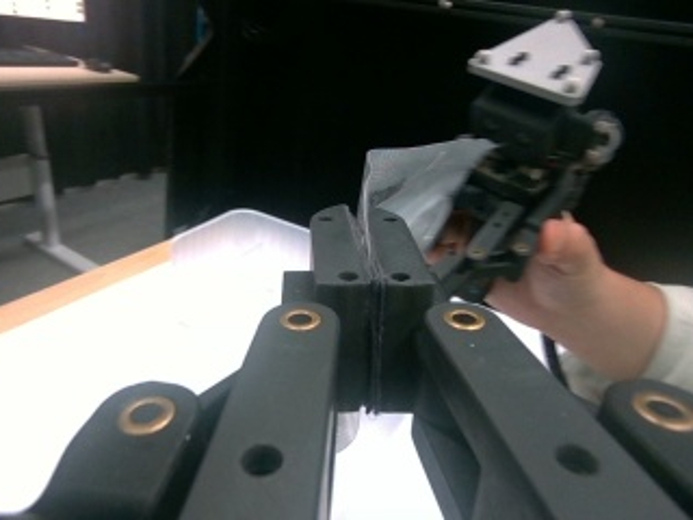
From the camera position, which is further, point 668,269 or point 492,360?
point 668,269

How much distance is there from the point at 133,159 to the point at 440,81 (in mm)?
2015

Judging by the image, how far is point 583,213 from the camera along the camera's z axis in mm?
1042

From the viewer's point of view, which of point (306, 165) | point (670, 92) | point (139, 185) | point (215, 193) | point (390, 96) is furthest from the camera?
point (139, 185)

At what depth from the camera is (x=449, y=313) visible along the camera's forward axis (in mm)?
81

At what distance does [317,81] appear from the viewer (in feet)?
4.048

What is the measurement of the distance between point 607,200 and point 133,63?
6.783 ft

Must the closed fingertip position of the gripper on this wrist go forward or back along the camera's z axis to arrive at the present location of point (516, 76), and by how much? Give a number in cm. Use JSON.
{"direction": "forward", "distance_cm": 13.2}

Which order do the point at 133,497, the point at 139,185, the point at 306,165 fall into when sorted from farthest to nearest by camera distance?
the point at 139,185, the point at 306,165, the point at 133,497

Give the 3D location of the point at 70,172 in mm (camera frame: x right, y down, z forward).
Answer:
(-1369, -435, 2251)

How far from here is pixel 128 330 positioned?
0.478 metres

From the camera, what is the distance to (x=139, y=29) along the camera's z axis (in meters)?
2.098

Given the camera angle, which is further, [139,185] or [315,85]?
[139,185]

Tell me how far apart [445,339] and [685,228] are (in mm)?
1121

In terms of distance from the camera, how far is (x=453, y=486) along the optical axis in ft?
0.233

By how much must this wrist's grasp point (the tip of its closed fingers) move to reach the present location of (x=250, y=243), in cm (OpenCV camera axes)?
(-11.3, -1.5, 44.2)

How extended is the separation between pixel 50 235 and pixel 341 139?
1230mm

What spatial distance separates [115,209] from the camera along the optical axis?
2243 millimetres

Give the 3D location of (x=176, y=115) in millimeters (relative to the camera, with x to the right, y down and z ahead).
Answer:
(-517, -437, 1399)

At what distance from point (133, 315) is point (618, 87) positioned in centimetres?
96.9

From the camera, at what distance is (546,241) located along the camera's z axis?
24.9cm

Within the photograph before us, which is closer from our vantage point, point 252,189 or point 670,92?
point 670,92

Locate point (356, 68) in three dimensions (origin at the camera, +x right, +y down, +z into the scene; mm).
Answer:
(23, -479, 1174)

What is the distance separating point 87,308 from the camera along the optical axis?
19.59 inches

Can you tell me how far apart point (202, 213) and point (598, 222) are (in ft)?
3.814

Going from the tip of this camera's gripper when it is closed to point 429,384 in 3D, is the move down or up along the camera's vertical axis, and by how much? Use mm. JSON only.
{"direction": "down", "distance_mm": 26}

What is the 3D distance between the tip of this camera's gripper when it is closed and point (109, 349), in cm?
42.1
